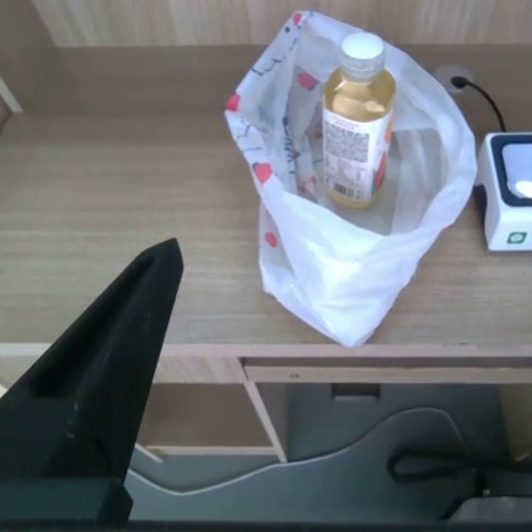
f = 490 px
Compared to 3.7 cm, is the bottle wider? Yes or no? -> Yes
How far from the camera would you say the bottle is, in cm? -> 41.8 cm
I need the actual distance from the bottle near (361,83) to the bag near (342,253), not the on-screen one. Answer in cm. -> 15.5 cm
